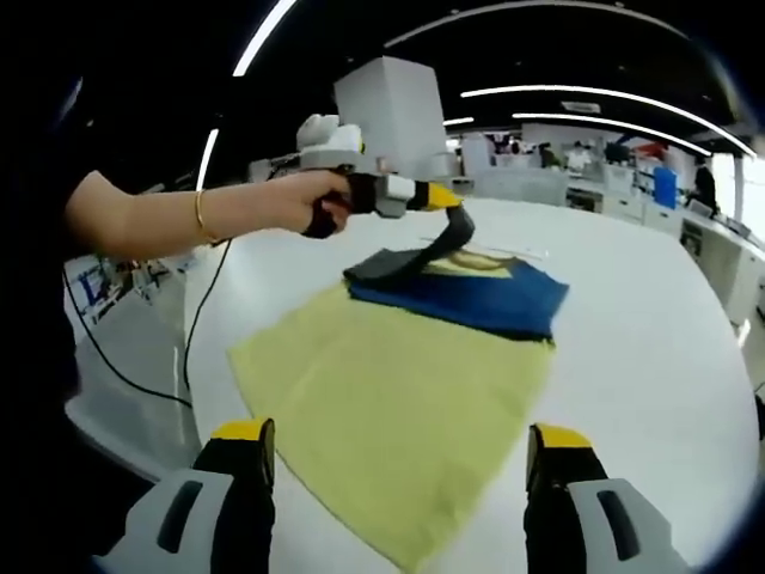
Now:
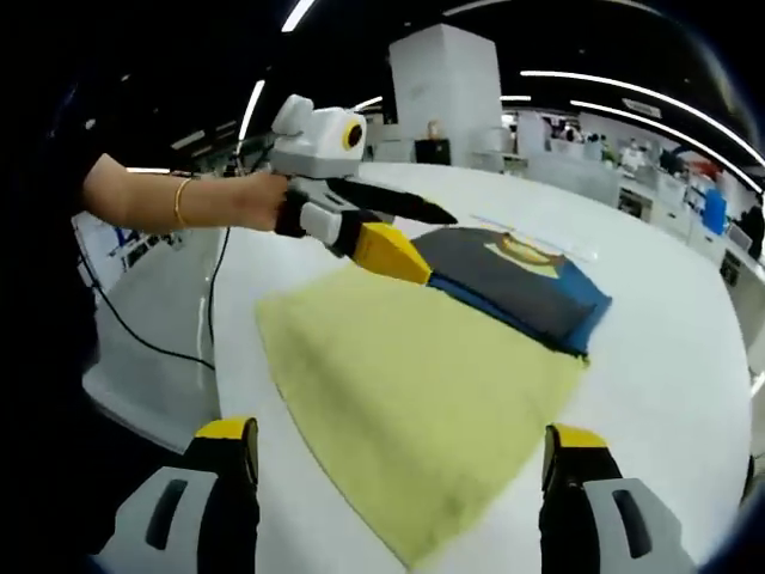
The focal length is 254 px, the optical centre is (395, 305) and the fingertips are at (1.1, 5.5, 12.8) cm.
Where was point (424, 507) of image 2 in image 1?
[412, 511]
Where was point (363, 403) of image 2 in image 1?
[339, 420]
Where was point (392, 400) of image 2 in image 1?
[366, 412]
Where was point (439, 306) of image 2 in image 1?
[400, 323]
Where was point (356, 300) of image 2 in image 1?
[320, 331]
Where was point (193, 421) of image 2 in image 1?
[173, 453]
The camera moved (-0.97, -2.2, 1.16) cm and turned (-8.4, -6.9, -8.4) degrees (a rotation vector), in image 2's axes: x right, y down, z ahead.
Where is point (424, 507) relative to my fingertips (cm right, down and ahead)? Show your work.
Same point in image 1: (412, 511)
Lens distortion: too large to triangulate
Depth by eye ≈ 13.2 cm
Right of the camera ≈ 1.9 cm
Down from the camera ≈ 13.7 cm
From the fingertips = (right, down, depth) - fingertips = (1.9, 13.7, 13.2) - (1.1, 5.5, 12.8) = (0.8, 8.2, 0.4) cm
Would closing now pinch that exact spot? no
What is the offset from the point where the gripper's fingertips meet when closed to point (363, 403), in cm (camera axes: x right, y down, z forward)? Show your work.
Same point in image 1: (339, 420)
Lens distortion: too large to triangulate
Depth by eye ≈ 20.7 cm
Right of the camera ≈ -2.7 cm
Down from the camera ≈ 8.4 cm
From the fingertips = (right, down, depth) - fingertips = (-2.7, 8.4, 20.7) - (1.1, 5.5, 12.8) = (-3.8, 2.9, 7.9) cm
Would closing now pinch that exact spot? no
